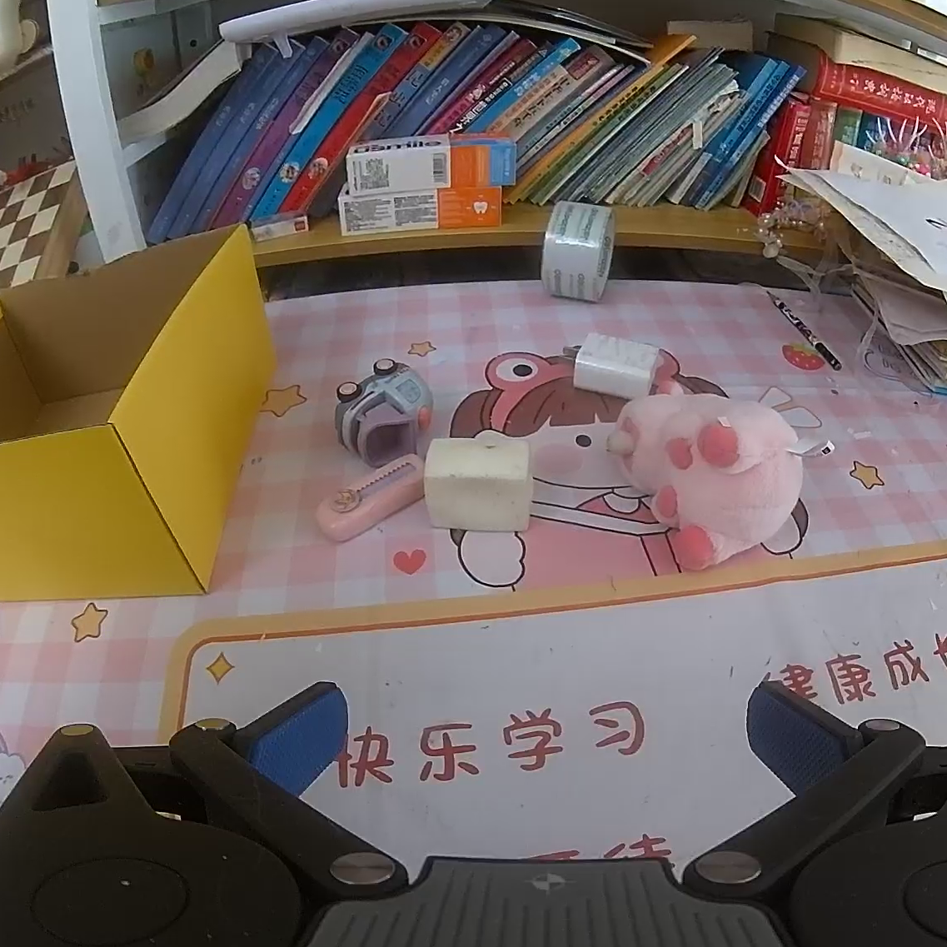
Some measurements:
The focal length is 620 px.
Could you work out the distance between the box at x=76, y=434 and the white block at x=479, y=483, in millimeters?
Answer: 193 mm
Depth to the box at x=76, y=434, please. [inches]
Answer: 8.0 in
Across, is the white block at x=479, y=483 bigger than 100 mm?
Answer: no
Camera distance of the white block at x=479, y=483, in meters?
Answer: 0.305 m
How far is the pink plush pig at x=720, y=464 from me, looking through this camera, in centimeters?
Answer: 28.0 cm
